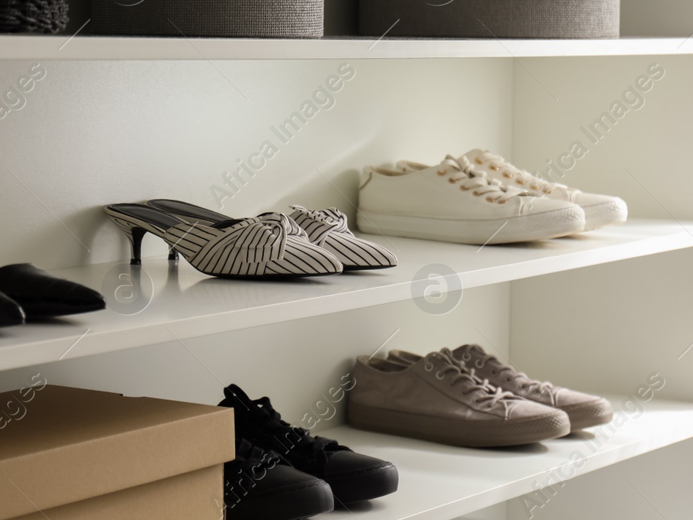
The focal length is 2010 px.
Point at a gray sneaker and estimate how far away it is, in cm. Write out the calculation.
Location: (446, 405)
Edge pixels: (354, 387), (570, 429)
Size in the image = √((570 - 354)² + (429 - 387)²) = 220 px
Physical size ≈ 24.3 cm
Distance from the camera = focal length × physical size / size in the image = 2010 × 24.3 / 220 = 222.0 cm
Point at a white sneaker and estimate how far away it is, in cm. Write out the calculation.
Location: (459, 205)
Edge pixels: (362, 195), (582, 220)
Size in the image = √((582 - 362)² + (220 - 195)²) = 221 px
Physical size ≈ 24.4 cm
Distance from the camera = focal length × physical size / size in the image = 2010 × 24.4 / 221 = 221.9 cm
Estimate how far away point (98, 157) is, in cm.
201.8
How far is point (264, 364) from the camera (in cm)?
221.7
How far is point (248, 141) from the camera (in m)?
2.181
